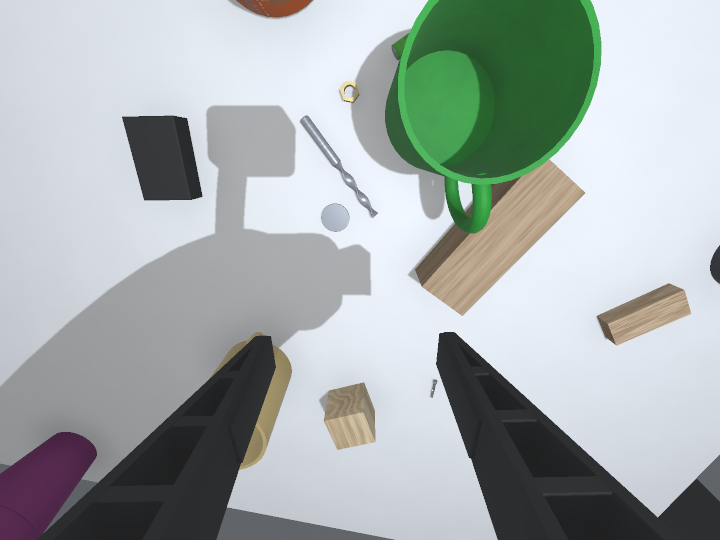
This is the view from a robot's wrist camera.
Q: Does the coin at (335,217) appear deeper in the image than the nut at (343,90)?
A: Yes.
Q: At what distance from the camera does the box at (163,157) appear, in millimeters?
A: Relative to the camera, the box at (163,157) sits at a depth of 236 mm.
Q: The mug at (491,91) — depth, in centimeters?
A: In camera coordinates, the mug at (491,91) has a depth of 22.9 cm.
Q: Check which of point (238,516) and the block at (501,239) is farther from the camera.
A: As for point (238,516) and the block at (501,239), the farther away is point (238,516).
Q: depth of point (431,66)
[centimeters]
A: The z-distance from the camera to point (431,66) is 22.4 cm.
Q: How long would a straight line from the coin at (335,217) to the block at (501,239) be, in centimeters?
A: A straight line from the coin at (335,217) to the block at (501,239) would be 13.7 cm long.
